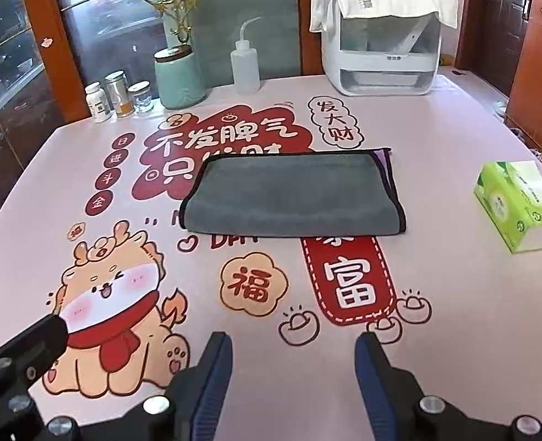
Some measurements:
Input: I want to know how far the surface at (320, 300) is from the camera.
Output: It's about 37.1 centimeters away.
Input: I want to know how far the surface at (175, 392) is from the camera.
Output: It's about 8.6 centimeters away.
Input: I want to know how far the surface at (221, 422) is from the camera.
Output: It's about 28.4 centimeters away.
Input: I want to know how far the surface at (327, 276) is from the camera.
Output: It's about 39.3 centimeters away.
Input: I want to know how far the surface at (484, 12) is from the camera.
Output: It's about 229.1 centimeters away.
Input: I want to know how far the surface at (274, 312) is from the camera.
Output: It's about 36.7 centimeters away.
